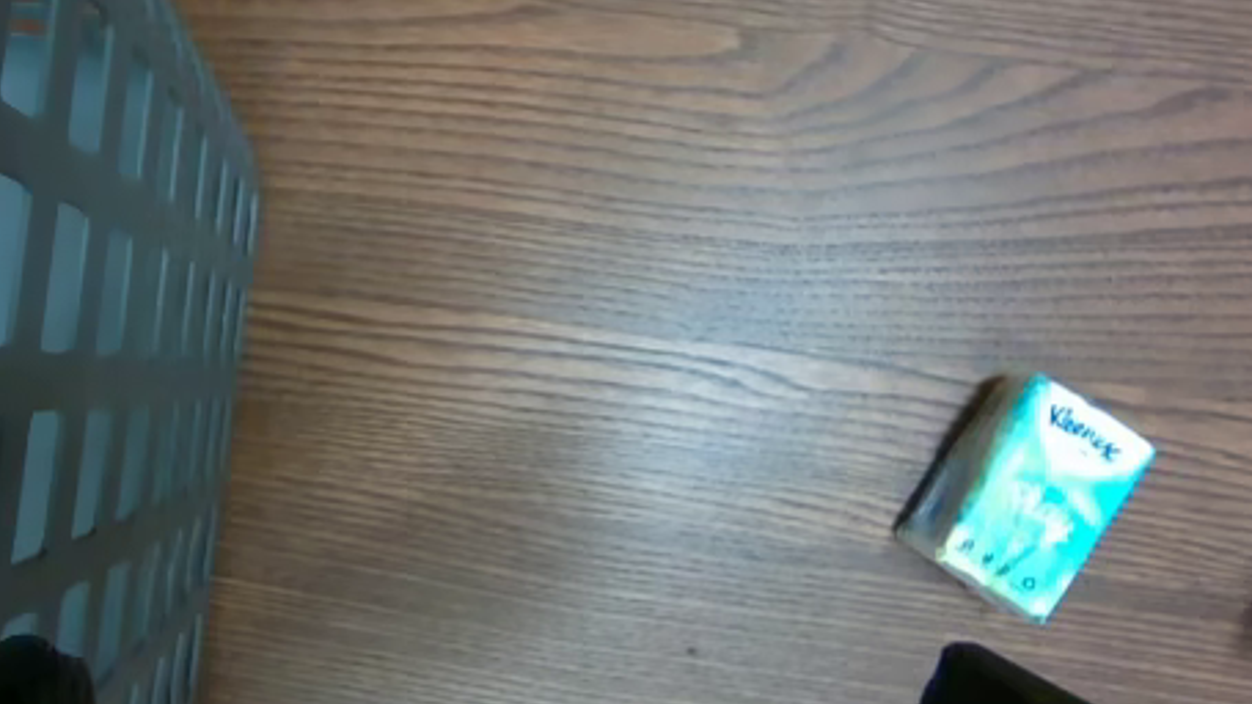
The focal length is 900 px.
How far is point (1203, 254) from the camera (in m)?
0.335
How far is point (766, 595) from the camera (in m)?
0.336
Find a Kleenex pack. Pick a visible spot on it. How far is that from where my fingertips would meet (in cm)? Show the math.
Where the fingertips would meet: at (488, 678), depth ≈ 9.5 cm
Kleenex pack: at (1024, 496), depth ≈ 30.6 cm
Forward = object depth - fingertip depth = 30.6 - 9.5 = 21.1 cm
Right of the fingertips ≈ 18.3 cm
Down from the fingertips ≈ 1.2 cm
Distance = sqrt(forward^2 + right^2 + down^2) = sqrt(21.1^2 + 18.3^2 + 1.2^2) = 28.0 cm
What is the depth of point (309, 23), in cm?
34.7
